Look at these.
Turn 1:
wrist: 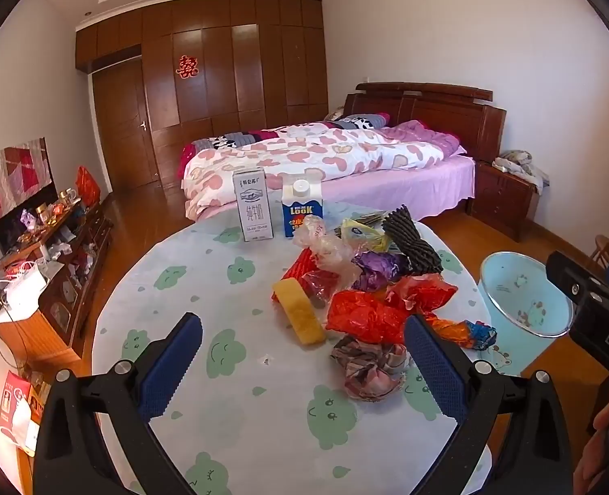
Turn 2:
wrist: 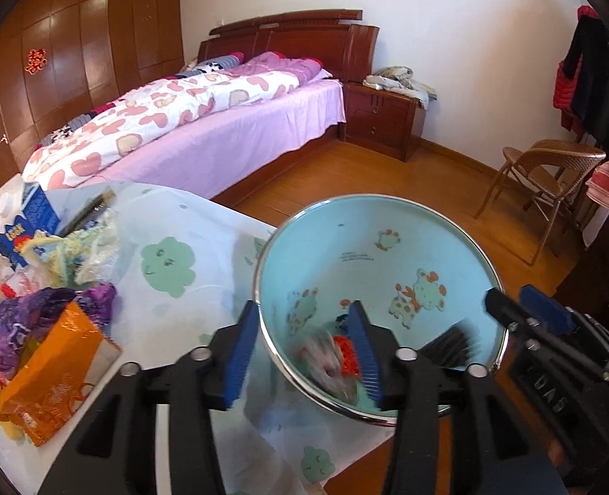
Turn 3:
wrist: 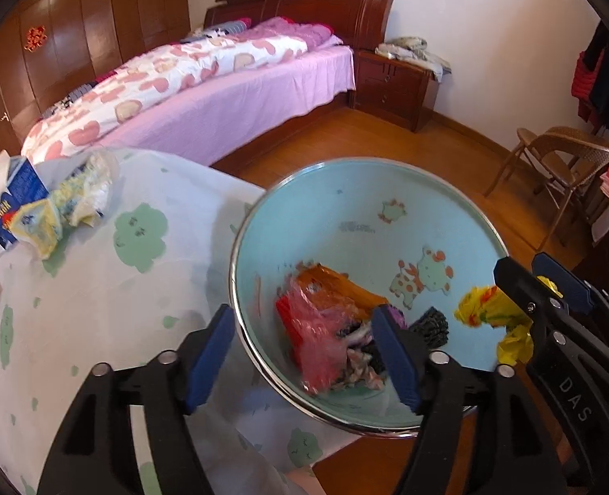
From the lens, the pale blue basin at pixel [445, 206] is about 0.21 m away.
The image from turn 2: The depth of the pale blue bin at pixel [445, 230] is 0.24 m.
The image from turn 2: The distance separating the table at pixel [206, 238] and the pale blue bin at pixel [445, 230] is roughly 0.24 m.
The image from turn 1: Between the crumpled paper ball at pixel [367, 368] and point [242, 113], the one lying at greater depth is point [242, 113].
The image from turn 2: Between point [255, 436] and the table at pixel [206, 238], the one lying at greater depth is the table at pixel [206, 238].
